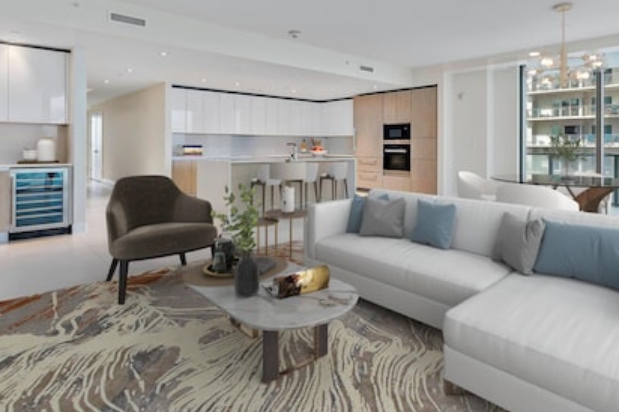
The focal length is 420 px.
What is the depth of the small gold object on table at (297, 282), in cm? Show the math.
Edge pixels: (266, 289), (330, 274)
Actual span ≈ 35.1 cm
Span in the image = √((330 - 266)² + (289 - 274)²) = 66 px
Distance from the camera = focal length × actual span / span in the image = 420 × 35.1 / 66 = 223.4 cm
